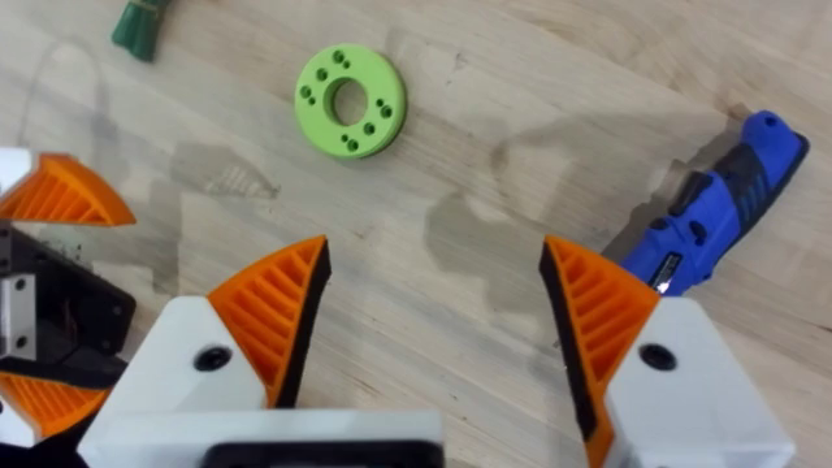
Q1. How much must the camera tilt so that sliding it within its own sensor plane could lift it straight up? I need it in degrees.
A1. roughly 74°

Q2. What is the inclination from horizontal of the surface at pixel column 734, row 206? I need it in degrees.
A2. roughly 4°

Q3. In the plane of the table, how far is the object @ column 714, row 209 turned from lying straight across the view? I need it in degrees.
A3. roughly 56°

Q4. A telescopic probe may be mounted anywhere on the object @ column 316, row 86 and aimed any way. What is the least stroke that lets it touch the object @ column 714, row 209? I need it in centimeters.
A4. roughly 19 centimetres

